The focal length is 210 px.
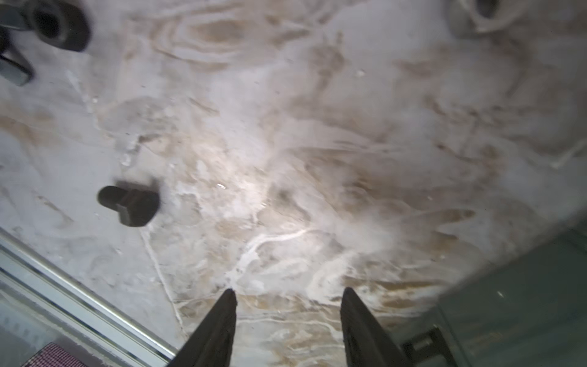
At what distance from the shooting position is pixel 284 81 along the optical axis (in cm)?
10.8

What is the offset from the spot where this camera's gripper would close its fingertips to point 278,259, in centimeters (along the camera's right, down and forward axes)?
(-0.7, 0.0, 5.3)

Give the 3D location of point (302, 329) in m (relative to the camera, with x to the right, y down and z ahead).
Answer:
(0.011, 0.112, 0.168)

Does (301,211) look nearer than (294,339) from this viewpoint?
Yes

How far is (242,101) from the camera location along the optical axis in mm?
114

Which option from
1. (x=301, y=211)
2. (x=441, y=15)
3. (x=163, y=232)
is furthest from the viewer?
(x=163, y=232)

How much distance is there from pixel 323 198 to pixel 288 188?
22mm

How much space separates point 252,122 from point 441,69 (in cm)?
9.7

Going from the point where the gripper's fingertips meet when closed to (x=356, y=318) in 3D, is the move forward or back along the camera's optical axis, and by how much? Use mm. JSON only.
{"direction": "back", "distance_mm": 20}

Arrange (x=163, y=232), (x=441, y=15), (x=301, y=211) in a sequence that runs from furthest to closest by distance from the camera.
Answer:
1. (x=163, y=232)
2. (x=301, y=211)
3. (x=441, y=15)

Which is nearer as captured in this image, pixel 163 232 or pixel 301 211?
pixel 301 211

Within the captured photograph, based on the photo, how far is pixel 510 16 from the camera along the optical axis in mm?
87

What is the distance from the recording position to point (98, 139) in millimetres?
135

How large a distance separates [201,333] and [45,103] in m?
0.17

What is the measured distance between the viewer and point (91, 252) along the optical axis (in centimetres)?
17.1

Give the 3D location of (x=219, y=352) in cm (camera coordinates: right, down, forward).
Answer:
(-2.5, 5.8, 7.5)

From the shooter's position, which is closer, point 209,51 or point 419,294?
point 209,51

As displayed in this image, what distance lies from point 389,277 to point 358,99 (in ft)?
0.36

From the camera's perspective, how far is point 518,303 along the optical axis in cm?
12.9

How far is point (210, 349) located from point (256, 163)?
85 millimetres

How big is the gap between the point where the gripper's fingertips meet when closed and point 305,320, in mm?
88

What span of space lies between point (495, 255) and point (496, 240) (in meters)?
0.01

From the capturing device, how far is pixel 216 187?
0.442 ft

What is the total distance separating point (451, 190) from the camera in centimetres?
11.5

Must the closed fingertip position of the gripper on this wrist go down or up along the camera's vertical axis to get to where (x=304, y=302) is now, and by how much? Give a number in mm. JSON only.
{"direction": "down", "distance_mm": 35}

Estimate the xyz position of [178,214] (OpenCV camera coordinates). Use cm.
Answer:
(-7.9, 2.1, 14.6)

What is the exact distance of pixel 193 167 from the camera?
0.13 m
